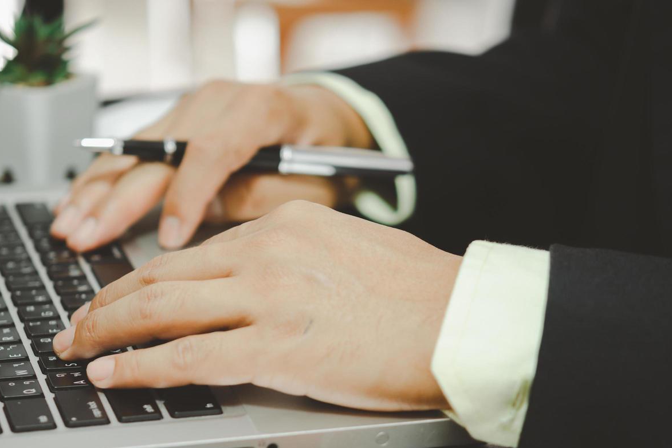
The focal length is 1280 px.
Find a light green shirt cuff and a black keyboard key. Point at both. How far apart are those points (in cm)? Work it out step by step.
Light green shirt cuff: at (493, 339), depth ≈ 41.7 cm
Black keyboard key: at (189, 401), depth ≈ 41.8 cm
Offset across the image ≈ 10.1 cm
Depth offset = 41.8 − 41.7 = 0.1 cm
Straight-line distance = √(offset across the image² + depth offset²) = √(10.1² + 0.1²) = 10.1 cm
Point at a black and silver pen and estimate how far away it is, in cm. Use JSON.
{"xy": [269, 156], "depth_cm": 59.9}
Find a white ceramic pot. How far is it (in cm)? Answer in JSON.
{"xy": [32, 128], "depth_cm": 65.0}
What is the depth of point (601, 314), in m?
0.410
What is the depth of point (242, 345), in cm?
41.8
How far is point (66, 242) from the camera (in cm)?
56.1
